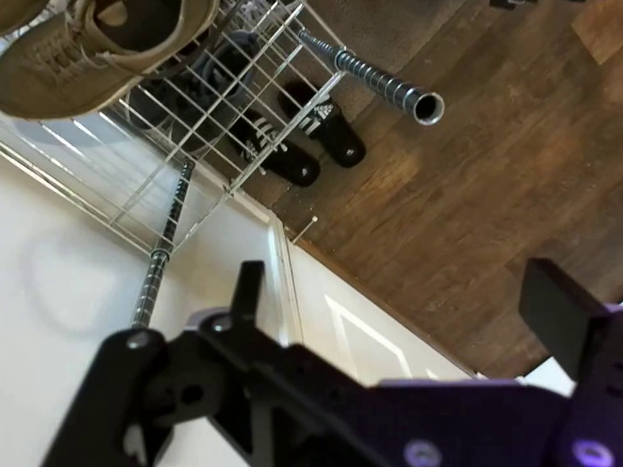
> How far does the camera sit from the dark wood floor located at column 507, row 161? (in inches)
It's about 54.6in away.
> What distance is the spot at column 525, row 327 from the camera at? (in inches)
Close to 67.0in.
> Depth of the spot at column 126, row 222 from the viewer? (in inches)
The depth is 29.5in.
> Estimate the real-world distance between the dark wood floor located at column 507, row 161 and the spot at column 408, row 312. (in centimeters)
Close to 57.2cm.
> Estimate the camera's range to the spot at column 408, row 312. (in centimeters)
Close to 159.4cm.
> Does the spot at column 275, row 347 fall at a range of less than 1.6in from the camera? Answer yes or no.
no
